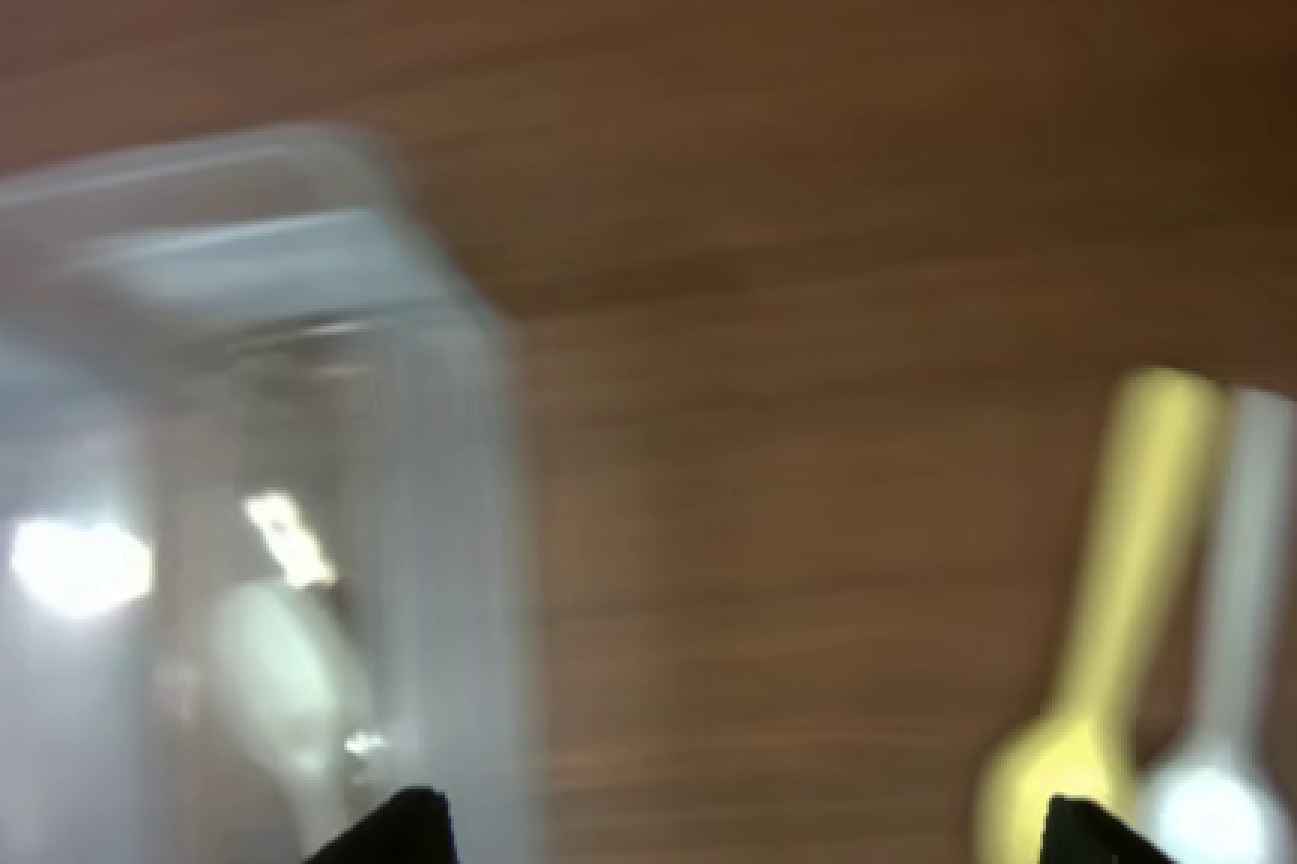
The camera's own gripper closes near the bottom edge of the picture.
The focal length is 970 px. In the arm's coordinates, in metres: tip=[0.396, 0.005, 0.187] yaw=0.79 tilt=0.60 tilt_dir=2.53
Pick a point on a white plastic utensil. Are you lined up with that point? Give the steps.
White plastic utensil: at (291, 683)
Going straight down, the gripper lands at: (825, 709)
Offset right in the picture ≈ -0.173 m
Offset up in the picture ≈ 0.005 m
Picture right, in the arm's axes = (cos(yaw), sin(yaw)) = (cos(0.79), sin(0.79)) = (0.704, 0.710)
Picture up, in the arm's axes = (-sin(yaw), cos(yaw)) = (-0.710, 0.704)
Move = offset right · picture right + offset up · picture up = -0.173 · (0.704, 0.710) + 0.005 · (-0.710, 0.704) = (-0.125, -0.119) m
Goal = tip + move = (0.396, 0.005) + (-0.125, -0.119) = (0.271, -0.114) m
Distance to move = √((-0.125)² + (-0.119)²) = 0.173 m
Lined up (within 0.02 m)? 0.173 ≥ 0.02, so no
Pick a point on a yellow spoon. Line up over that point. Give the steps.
Yellow spoon: at (1062, 757)
Going straight down, the gripper lands at: (825, 709)
Offset right in the picture ≈ 0.066 m
Offset up in the picture ≈ -0.012 m
Picture right, in the arm's axes = (cos(yaw), sin(yaw)) = (cos(0.79), sin(0.79)) = (0.704, 0.710)
Picture up, in the arm's axes = (-sin(yaw), cos(yaw)) = (-0.710, 0.704)
Move = offset right · picture right + offset up · picture up = 0.066 · (0.704, 0.710) + (-0.012) · (-0.710, 0.704) = (0.055, 0.038) m
Goal = tip + move = (0.396, 0.005) + (0.055, 0.038) = (0.451, 0.043) m
Distance to move = √(0.055² + 0.038²) = 0.067 m
Already lined up (within 0.02 m)? 0.067 ≥ 0.02, so no
